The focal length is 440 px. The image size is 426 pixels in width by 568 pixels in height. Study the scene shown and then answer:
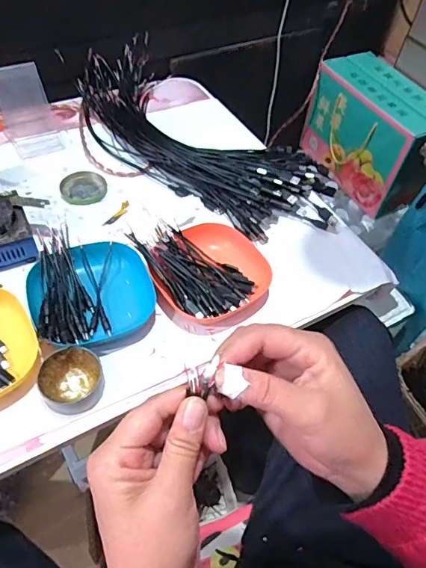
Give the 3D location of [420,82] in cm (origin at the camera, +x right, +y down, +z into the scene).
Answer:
(48.9, -47.5, 103.8)

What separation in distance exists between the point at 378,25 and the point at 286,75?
260 mm

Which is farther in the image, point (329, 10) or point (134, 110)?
point (329, 10)

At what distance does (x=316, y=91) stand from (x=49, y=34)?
2.134 ft

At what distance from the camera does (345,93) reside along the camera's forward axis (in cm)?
101.3

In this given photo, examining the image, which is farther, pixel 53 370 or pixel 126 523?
pixel 53 370

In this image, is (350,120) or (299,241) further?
(350,120)

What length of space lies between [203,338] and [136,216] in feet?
0.725

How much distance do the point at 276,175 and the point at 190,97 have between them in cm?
29.7

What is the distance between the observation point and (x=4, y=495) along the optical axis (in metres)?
0.819

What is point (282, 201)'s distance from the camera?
0.648 m

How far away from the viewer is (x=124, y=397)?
1.527 feet

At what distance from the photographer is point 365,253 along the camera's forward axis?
617 mm

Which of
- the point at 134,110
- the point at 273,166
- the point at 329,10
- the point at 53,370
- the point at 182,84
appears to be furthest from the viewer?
the point at 329,10

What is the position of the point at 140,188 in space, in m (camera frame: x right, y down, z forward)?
(-0.110, -0.144, 0.667)

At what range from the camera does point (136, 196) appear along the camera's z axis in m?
0.656

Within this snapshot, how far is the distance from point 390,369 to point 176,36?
71.0cm

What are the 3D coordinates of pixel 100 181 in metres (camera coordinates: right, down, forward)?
(-0.170, -0.154, 0.666)

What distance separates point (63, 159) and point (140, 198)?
152 mm

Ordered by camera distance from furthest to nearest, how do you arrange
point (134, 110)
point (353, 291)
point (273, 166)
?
point (134, 110) → point (273, 166) → point (353, 291)

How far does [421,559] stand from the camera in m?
0.295

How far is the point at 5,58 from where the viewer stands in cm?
70.0

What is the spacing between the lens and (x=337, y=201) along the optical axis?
1.112 metres
